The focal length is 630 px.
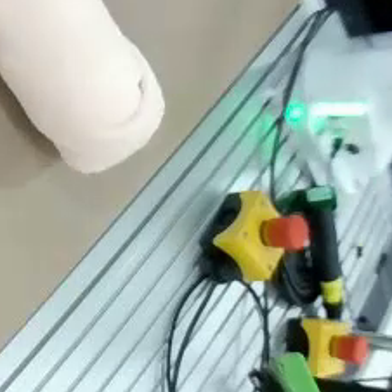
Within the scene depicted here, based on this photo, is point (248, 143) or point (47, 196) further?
point (248, 143)

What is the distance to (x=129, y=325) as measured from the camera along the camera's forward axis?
63.7 centimetres

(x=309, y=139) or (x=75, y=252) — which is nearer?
(x=75, y=252)

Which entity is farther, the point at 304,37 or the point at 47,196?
the point at 304,37

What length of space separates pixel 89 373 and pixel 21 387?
0.080 m

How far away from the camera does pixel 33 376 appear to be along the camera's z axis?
547mm

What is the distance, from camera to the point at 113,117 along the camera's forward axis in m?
0.344

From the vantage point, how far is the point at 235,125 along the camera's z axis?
772 millimetres

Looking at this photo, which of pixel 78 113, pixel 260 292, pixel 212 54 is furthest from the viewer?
pixel 260 292

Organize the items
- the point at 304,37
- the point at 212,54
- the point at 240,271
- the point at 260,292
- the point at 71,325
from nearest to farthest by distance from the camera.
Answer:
the point at 212,54
the point at 71,325
the point at 240,271
the point at 260,292
the point at 304,37

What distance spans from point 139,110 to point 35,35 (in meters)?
0.073

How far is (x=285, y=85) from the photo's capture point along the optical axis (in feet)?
2.812

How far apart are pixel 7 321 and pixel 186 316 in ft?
1.172

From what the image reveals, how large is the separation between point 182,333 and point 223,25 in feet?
1.142

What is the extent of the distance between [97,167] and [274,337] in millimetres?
542

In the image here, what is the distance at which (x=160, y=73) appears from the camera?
18.39 inches

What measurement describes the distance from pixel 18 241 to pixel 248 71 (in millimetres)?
495

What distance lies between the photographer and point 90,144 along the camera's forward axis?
13.67 inches

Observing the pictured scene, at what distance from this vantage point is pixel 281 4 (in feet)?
1.955

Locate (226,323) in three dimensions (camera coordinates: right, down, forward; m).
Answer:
(0.039, 0.153, 0.754)

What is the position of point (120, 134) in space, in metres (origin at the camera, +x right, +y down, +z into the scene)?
(-0.042, -0.034, 0.349)

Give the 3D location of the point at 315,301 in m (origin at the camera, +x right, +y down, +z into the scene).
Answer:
(0.168, 0.144, 0.863)

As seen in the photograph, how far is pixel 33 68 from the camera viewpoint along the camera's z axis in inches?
12.80
